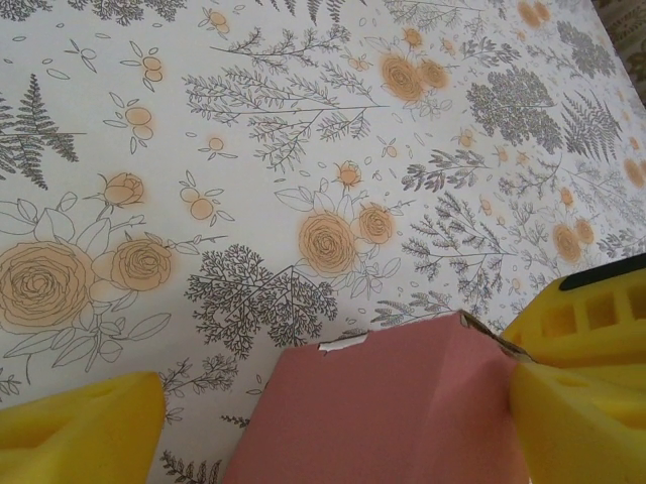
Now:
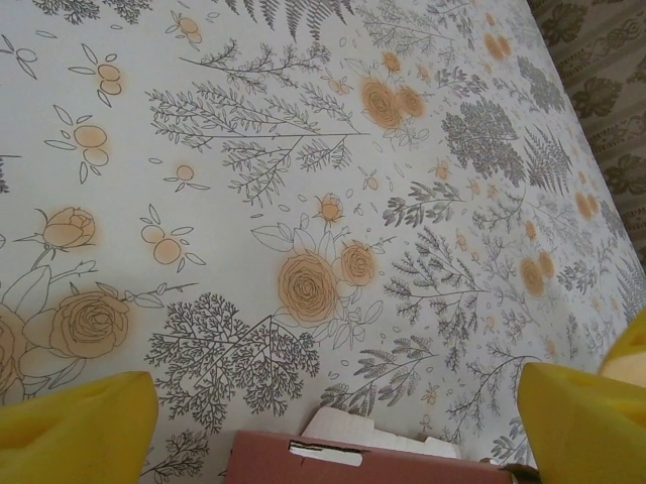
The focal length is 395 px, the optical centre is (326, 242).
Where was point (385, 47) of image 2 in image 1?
[406, 24]
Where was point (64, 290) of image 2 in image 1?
[120, 237]
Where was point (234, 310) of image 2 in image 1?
[259, 259]
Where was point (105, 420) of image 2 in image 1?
on the gripper
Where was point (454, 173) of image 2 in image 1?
[479, 141]
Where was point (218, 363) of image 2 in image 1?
[245, 302]
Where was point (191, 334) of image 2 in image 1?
[222, 277]
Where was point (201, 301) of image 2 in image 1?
[230, 251]
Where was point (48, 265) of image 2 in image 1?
[109, 218]
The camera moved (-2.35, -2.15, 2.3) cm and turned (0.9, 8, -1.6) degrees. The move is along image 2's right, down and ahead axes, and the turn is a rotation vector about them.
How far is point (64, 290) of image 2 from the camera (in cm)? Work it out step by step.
In image 1: (120, 237)
Lens distortion: small
Without the rotation = (120, 237) rotated by (-0.9, -8, 1.6) degrees = (44, 236)
Disparity in y = 236 − 290 = -54 px
Pixels from centre = 236 − 242 = -6 px
Depth = (focal length × move down − pixels from centre × move ahead) / disparity = (395 × (-2.15) − (-6) × 2.3) / (-54) = (-849.25 − (-13.8)) / (-54) = -835.45 / (-54) = 15.5 cm
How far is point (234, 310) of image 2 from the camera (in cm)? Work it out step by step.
In image 1: (259, 259)
Lens distortion: small
Without the rotation = (259, 259) rotated by (-0.9, -8, 1.6) degrees = (200, 263)
Disparity in y = 263 − 310 = -47 px
Pixels from centre = 263 − 242 = 21 px
Depth = (focal length × move down − pixels from centre × move ahead) / disparity = (395 × (-2.15) − 21 × 2.3) / (-47) = (-849.25 − 48.3) / (-47) = -897.55 / (-47) = 19.1 cm
